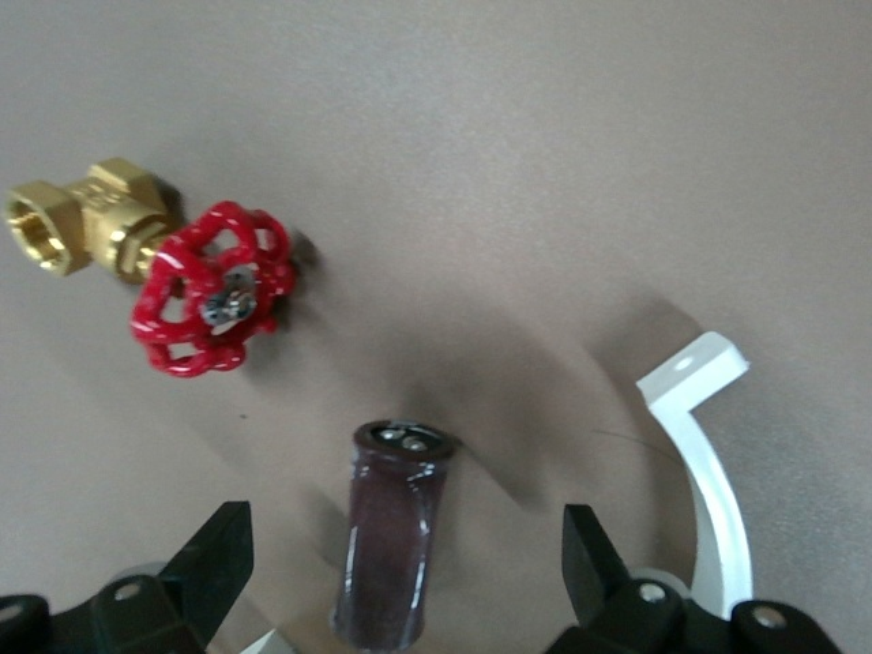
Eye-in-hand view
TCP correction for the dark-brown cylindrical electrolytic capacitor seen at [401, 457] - left by 0.0 cm; up by 3.0 cm
